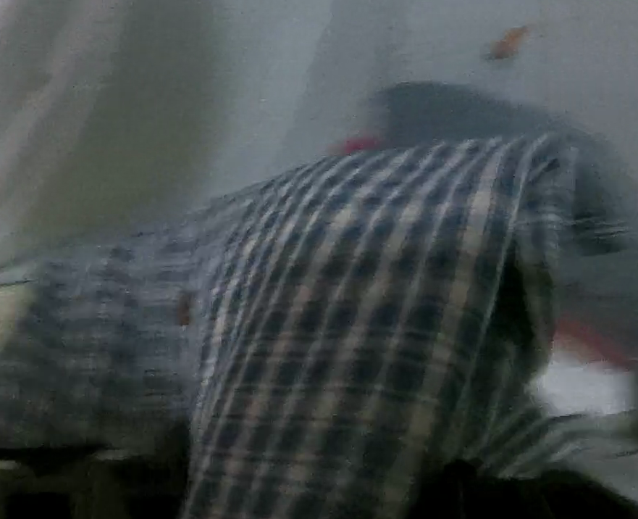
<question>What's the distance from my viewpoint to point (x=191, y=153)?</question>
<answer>0.652m</answer>
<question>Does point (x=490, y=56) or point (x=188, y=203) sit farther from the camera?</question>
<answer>Point (x=188, y=203)</answer>
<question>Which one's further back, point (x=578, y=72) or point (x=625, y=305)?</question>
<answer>Point (x=578, y=72)</answer>
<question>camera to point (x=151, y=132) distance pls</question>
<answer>0.634m</answer>
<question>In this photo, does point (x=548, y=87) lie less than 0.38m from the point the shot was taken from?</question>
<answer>Nope</answer>
